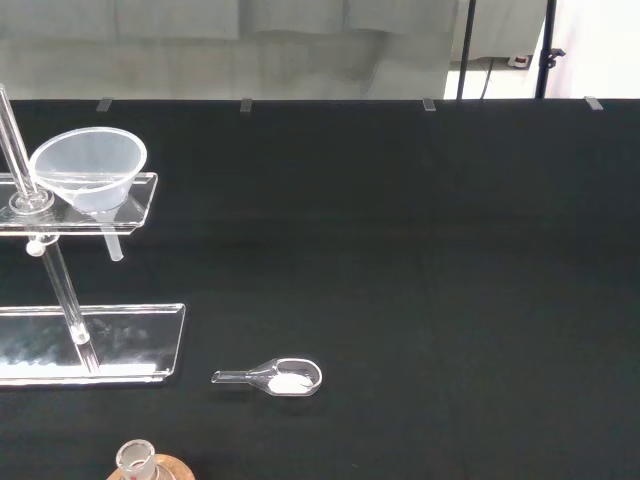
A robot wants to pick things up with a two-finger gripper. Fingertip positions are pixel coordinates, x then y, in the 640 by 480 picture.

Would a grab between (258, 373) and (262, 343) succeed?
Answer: No

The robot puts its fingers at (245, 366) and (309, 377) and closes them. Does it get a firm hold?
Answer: No

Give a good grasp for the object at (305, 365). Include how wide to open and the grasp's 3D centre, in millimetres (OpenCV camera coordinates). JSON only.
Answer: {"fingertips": [[270, 398], [290, 356]], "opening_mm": 53, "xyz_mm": [-41, 134, 602]}

